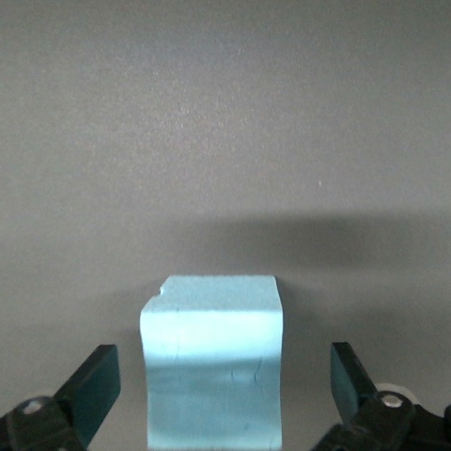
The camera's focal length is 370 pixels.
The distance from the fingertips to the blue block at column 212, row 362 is 25 mm.
